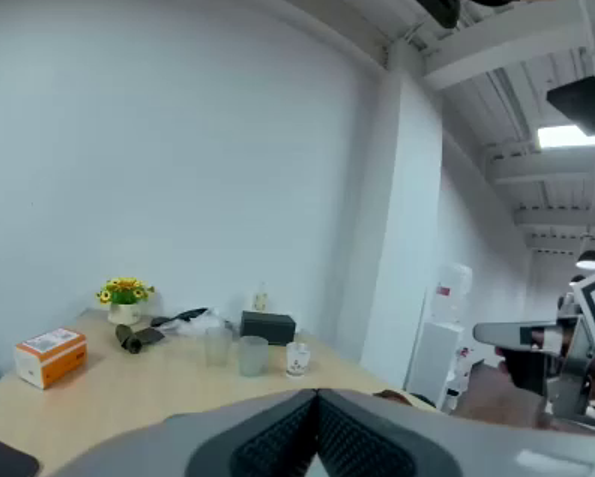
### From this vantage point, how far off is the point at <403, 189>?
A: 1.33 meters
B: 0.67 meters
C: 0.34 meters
A: 1.33 meters

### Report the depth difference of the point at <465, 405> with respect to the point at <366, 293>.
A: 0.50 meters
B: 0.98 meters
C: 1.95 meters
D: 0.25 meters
A: 0.50 meters

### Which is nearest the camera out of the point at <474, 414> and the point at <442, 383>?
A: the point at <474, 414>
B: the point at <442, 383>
B: the point at <442, 383>

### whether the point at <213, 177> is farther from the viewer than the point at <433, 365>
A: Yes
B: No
B: No

